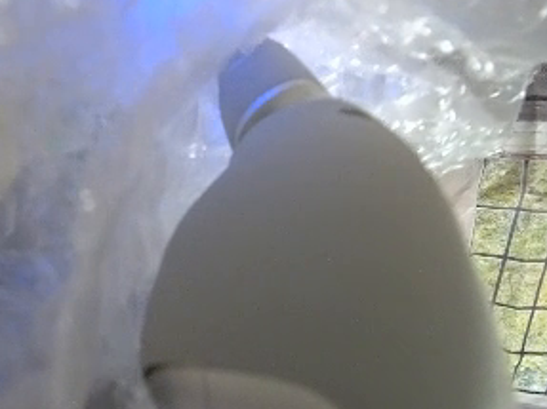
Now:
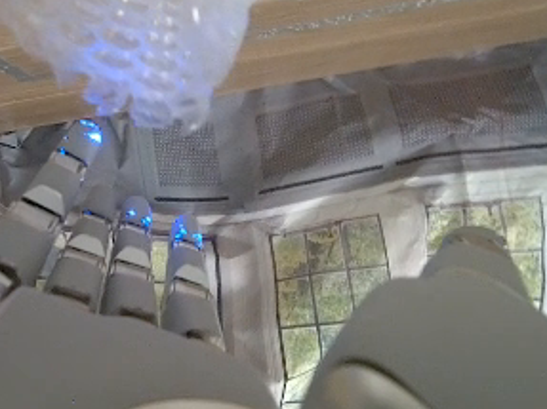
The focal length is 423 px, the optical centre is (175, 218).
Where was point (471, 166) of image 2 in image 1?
[545, 115]
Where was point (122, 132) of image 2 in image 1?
hidden
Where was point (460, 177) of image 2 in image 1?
[530, 126]
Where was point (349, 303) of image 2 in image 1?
hidden
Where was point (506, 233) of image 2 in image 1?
out of view
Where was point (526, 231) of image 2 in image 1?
out of view
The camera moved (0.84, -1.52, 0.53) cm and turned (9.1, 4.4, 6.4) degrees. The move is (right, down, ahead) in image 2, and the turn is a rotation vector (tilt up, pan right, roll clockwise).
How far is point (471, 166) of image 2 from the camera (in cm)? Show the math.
Same point in image 1: (545, 115)
Lens distortion: small, but non-square pixels can throw off triangulation
Depth by eye ≈ 60.8 cm
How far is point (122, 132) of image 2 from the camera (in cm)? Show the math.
Same point in image 1: hidden, so can't triangulate
Depth by eye ≈ 71.1 cm
